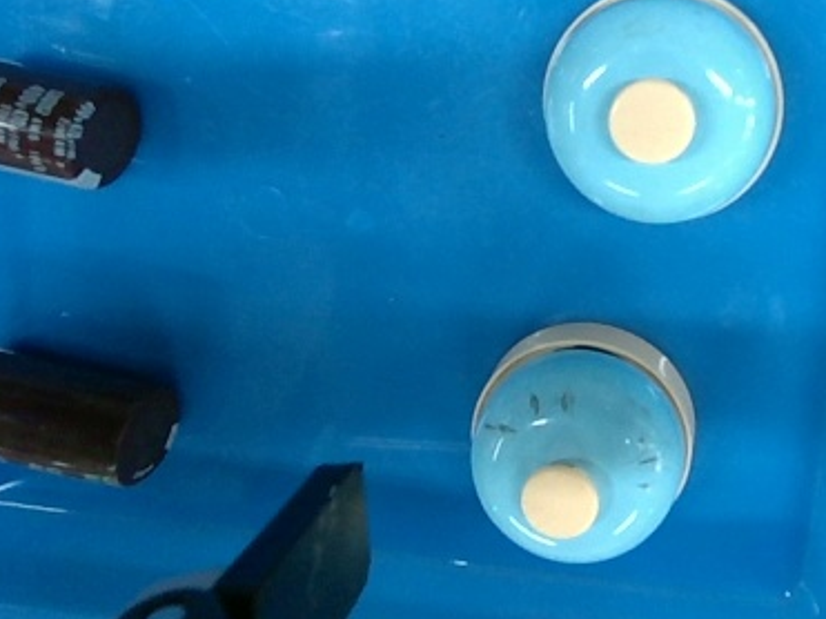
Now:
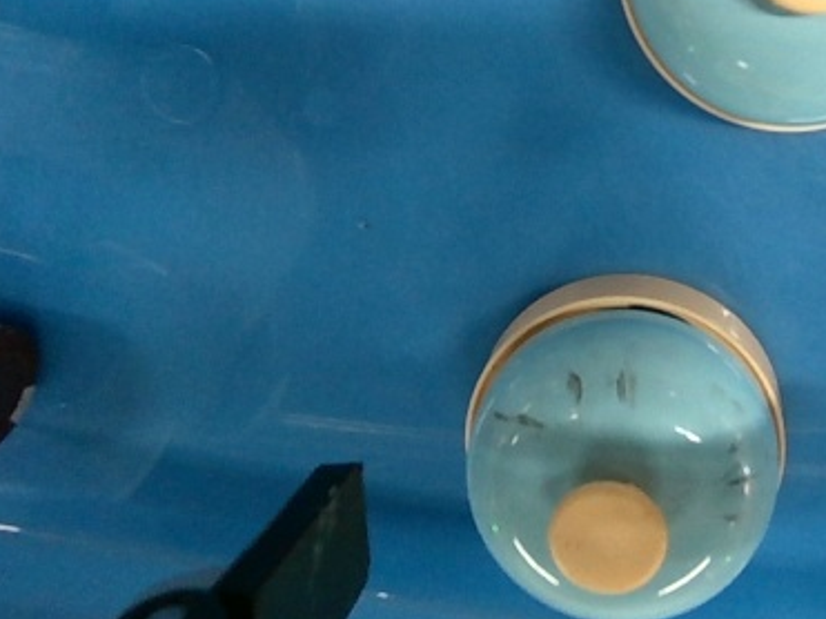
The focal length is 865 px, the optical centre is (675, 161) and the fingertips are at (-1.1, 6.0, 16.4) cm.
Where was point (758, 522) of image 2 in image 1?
[667, 487]
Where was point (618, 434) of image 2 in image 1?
[564, 434]
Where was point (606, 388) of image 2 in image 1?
[555, 404]
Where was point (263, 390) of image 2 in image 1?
[330, 419]
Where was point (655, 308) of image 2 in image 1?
[589, 346]
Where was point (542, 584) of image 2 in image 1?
[523, 536]
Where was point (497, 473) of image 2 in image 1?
[489, 464]
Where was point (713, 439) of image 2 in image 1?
[628, 434]
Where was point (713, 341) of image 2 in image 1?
[627, 366]
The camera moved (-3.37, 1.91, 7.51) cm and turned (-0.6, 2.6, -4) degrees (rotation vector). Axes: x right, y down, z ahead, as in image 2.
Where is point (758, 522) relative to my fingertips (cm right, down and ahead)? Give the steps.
Match in image 1: (667, 487)
Lens distortion: small
Corrected for the turn = (667, 487) rotated by (0.6, -2.6, 4) degrees = (605, 475)
Parallax in x = 605 − 758 = -153 px
Pixels from centre = 605 − 675 = -70 px
Depth = (focal length × move right − pixels from centre × move ahead) ÷ parallax = (865 × (-3.37) − (-70) × 7.51) ÷ (-153) = (-2915.05 − (-525.7)) ÷ (-153) = -2389.35 ÷ (-153) = 15.6 cm
Right of the camera = (x − centre x) × depth ÷ focal length = (758 − 675) × 15.6 ÷ 865 = 1.5 cm
Down from the camera = (y − centre y) × depth ÷ focal length = (522 − 161) × 15.6 ÷ 865 = 6.5 cm
Offset = (right, down, depth) − fingertips = (1.5, 6.5, 15.6) − (-1.1, 6.0, 16.4) = (2.6, 0.5, -0.8) cm
Between the fingers? maybe
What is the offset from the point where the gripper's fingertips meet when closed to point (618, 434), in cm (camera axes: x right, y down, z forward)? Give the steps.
Match in image 1: (564, 434)
Lens distortion: small
Corrected for the turn = (564, 434) rotated by (0.6, -2.6, 4) degrees = (506, 416)
Parallax in x = 506 − 618 = -112 px
Pixels from centre = 506 − 675 = -169 px
Depth = (focal length × move right − pixels from centre × move ahead) ÷ parallax = (865 × (-3.37) − (-169) × 7.51) ÷ (-112) = (-2915.05 − (-1269.19)) ÷ (-112) = -1645.86 ÷ (-112) = 14.7 cm
Right of the camera = (x − centre x) × depth ÷ focal length = (618 − 675) × 14.7 ÷ 865 = -1.0 cm
Down from the camera = (y − centre y) × depth ÷ focal length = (434 − 161) × 14.7 ÷ 865 = 4.6 cm
Offset = (right, down, depth) − fingertips = (-1.0, 4.6, 14.7) − (-1.1, 6.0, 16.4) = (0.1, -1.4, -1.7) cm
Between the fingers? maybe
